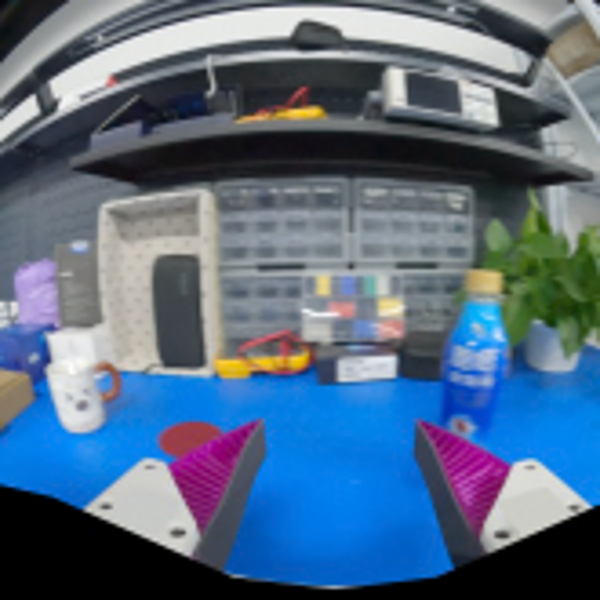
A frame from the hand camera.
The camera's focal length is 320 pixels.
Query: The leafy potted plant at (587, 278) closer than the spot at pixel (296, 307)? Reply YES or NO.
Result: YES.
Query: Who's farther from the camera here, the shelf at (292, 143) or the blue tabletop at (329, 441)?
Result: Farther: the shelf
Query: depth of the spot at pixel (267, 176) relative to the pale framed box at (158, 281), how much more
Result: The gap is 20.3 centimetres.
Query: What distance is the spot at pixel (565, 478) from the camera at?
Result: Close to 19.9 centimetres.
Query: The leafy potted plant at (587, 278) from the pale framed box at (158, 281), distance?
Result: Best guess: 73.2 centimetres.
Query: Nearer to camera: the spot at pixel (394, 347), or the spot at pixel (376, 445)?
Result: The spot at pixel (376, 445) is in front.
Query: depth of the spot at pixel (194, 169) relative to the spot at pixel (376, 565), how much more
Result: The gap is 58.7 centimetres.
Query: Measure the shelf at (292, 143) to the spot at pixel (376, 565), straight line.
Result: Approximately 64.4 centimetres.
